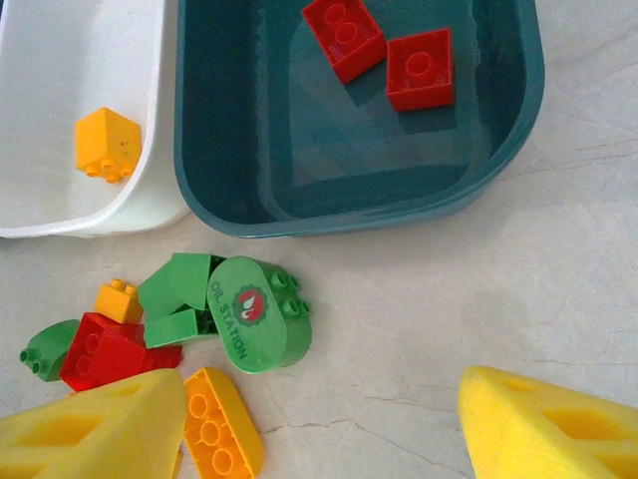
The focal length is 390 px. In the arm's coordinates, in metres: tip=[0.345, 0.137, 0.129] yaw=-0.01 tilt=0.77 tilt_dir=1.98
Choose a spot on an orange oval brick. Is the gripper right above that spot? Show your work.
Orange oval brick: at (221, 436)
Where the gripper would land: (406, 358)
Error right in the image ≈ -0.098 m
Error up in the image ≈ -0.040 m
Image right, in the arm's axes = (cos(yaw), sin(yaw)) = (cos(-0.01), sin(-0.01)) = (1.000, -0.010)
Image up, in the arm's axes = (-sin(yaw), cos(yaw)) = (0.010, 1.000)
Move = error right * image right + error up * image up = -0.098 * (1.000, -0.010) + (-0.040) * (0.010, 1.000) = (-0.098, -0.039) m
Goal = tip + move = (0.345, 0.137) + (-0.098, -0.039) = (0.247, 0.098) m
Distance to move = sqrt((-0.098)^2 + (-0.039)^2) = 0.105 m
Lined up (within 0.02 m)? 0.105 >= 0.02, so no
